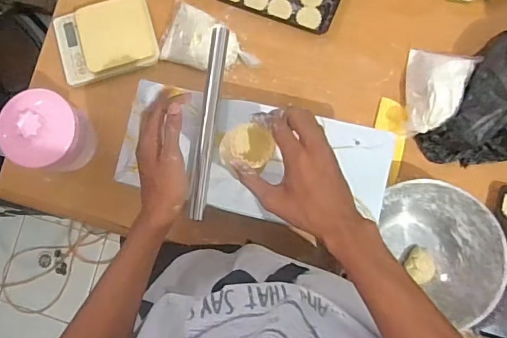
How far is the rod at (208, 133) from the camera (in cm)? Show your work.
Opposite edges: (221, 24), (193, 220)
Actual span ≈ 28.0 cm
Apparent span = √((221 − 193)² + (220 − 24)²) = 198 px
Focal length ≈ 460 px
Distance = focal length × actual span / apparent span = 460 × 28.0 / 198 = 65.1 cm
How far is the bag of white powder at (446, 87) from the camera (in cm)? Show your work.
Opposite edges: (413, 49), (413, 136)
Actual span ≈ 14.2 cm
Apparent span = 136 − 49 = 87 px
Distance = focal length × actual span / apparent span = 460 × 14.2 / 87 = 75.1 cm
